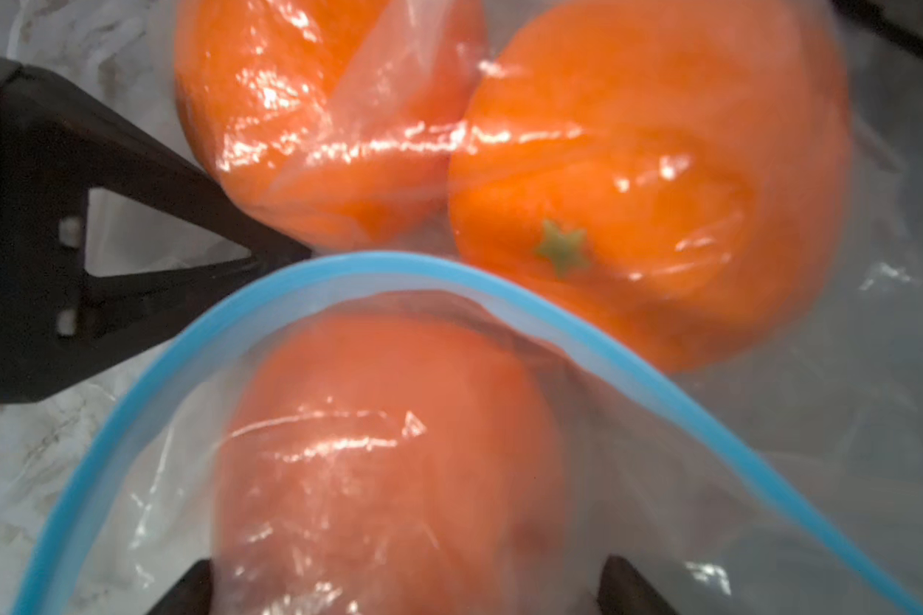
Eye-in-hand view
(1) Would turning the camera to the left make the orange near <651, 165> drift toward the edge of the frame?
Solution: yes
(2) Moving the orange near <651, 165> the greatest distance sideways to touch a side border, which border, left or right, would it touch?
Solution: left
